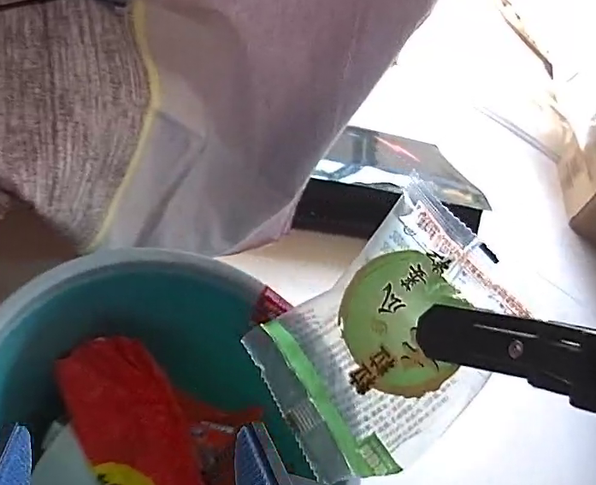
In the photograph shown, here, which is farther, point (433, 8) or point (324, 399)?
point (433, 8)

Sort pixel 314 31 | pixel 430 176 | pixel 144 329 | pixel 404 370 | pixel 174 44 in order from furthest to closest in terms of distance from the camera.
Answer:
pixel 430 176 → pixel 314 31 → pixel 174 44 → pixel 144 329 → pixel 404 370

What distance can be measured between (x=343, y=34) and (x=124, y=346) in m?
0.34

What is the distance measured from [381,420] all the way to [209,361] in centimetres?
21.9

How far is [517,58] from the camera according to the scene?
1.93 meters

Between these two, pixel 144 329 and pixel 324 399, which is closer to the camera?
pixel 324 399

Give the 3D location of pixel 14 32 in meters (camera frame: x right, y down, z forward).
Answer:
(-0.193, -0.162, 0.323)

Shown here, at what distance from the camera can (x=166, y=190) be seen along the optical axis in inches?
18.32

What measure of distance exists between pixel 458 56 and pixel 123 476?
1914mm

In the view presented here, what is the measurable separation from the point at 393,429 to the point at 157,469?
8.41 inches

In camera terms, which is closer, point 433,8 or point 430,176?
point 433,8

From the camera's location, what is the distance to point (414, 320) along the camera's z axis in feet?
0.60

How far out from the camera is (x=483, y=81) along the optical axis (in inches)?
72.27

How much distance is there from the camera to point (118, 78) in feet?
1.18

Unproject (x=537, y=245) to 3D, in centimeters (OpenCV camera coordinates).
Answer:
(65.9, -1.2, 132.5)

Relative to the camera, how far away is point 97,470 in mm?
331

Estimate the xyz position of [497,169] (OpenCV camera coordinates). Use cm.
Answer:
(59.7, -21.8, 146.4)

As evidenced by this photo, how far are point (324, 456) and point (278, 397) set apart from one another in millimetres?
31

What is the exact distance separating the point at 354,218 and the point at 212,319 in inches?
28.56

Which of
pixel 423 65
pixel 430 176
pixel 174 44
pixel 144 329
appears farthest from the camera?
pixel 423 65

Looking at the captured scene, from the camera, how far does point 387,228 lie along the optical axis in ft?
0.66

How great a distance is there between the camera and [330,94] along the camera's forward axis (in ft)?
1.64

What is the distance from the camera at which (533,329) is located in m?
0.15
